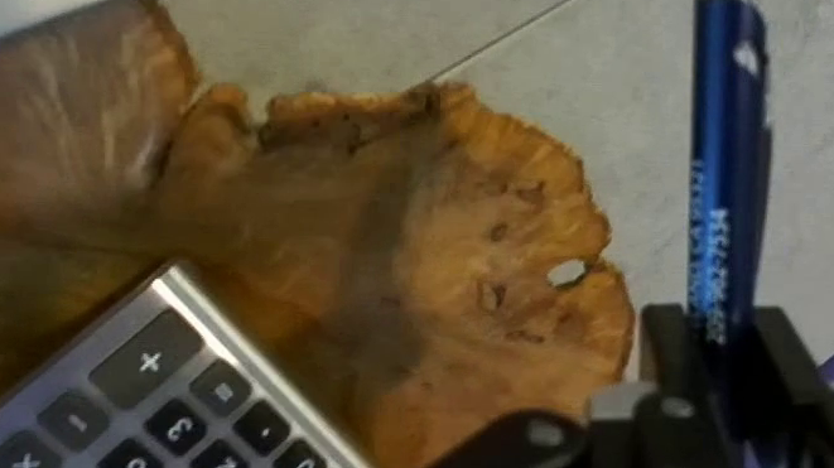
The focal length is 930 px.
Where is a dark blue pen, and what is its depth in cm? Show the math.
Location: (728, 177)
Edges: (691, 141), (768, 143)
Apparent size = √((768 − 691)² + (143 − 141)²) = 77 px
Actual size ≈ 1.2 cm
Distance from the camera = focal length × actual size / apparent size = 930 × 1.2 / 77 = 14.5 cm
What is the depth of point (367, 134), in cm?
22.9
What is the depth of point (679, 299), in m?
0.368
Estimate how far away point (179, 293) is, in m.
0.243
